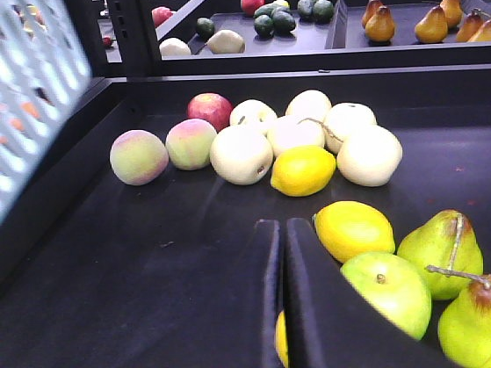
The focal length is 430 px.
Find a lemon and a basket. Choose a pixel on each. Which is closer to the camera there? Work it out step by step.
Lemon: pixel (303, 169), depth ≈ 54.9 cm
Basket: pixel (46, 75), depth ≈ 35.2 cm
Depths: 35.2 < 54.9
Answer: basket
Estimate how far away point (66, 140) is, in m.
0.67
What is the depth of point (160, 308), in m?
0.43
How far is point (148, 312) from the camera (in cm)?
43.1
